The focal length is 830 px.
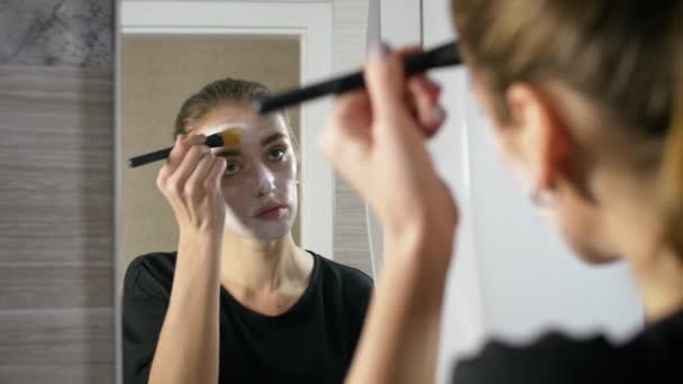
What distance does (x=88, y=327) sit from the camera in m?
0.92

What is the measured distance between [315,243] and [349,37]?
23cm

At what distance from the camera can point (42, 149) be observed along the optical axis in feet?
3.05

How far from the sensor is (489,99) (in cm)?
51

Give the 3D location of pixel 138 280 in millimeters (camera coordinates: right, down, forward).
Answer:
(-218, 95, 890)

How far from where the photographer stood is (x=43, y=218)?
36.3 inches

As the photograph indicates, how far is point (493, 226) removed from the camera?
91 cm

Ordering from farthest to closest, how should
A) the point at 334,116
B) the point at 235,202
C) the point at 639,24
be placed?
1. the point at 235,202
2. the point at 334,116
3. the point at 639,24

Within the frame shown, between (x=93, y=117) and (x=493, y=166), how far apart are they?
1.48 ft

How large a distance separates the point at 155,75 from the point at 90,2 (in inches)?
5.3

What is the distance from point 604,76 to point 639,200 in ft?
0.24

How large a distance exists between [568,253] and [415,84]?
418 mm

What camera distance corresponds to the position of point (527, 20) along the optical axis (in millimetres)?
462

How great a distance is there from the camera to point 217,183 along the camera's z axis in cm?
86

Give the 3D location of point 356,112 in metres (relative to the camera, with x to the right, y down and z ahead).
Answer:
(0.01, -0.05, 0.55)

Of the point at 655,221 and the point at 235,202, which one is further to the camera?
the point at 235,202

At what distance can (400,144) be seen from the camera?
20.3 inches

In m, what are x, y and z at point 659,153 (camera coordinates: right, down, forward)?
(0.17, -0.02, 0.45)

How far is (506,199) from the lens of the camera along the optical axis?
0.90 metres

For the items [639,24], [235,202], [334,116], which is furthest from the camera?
[235,202]

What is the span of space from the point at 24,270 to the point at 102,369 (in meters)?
0.14

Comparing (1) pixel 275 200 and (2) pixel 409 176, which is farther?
(1) pixel 275 200

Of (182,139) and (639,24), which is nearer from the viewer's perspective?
(639,24)
